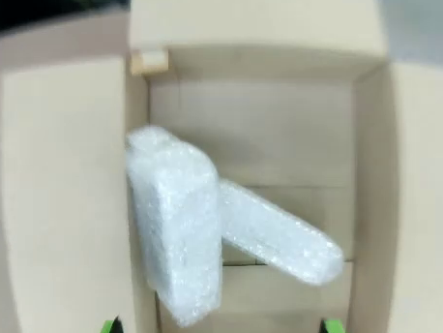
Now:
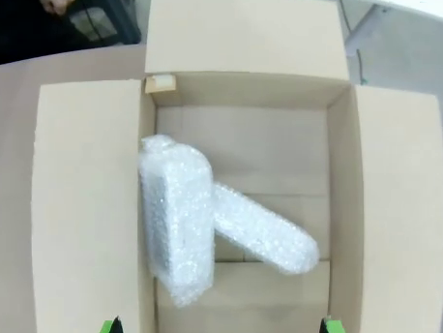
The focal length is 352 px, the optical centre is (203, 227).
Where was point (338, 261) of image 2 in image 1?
[363, 264]
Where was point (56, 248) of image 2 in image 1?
[36, 270]
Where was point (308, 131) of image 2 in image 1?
[330, 110]
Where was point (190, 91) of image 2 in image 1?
[187, 65]
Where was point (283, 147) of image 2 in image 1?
[302, 130]
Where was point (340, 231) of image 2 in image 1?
[367, 232]
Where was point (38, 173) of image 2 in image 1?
[7, 183]
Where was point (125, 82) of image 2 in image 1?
[104, 63]
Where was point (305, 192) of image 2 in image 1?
[326, 183]
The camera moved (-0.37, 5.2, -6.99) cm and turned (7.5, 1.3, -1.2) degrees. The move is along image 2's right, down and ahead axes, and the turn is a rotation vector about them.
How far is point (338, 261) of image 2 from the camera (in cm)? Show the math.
Match in image 1: (363, 264)
Lens distortion: too large to triangulate
Depth by eye: about 44.9 cm
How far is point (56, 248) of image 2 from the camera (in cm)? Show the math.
Match in image 1: (36, 270)
Lens distortion: too large to triangulate
Depth by eye: about 35.8 cm
